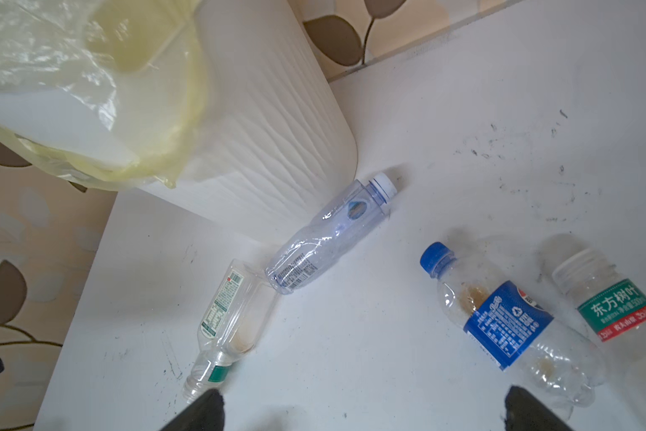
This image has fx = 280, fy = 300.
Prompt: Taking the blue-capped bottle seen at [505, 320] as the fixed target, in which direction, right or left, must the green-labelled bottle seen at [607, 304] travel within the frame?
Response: Left.

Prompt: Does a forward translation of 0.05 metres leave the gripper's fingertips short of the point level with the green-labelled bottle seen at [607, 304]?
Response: Yes.

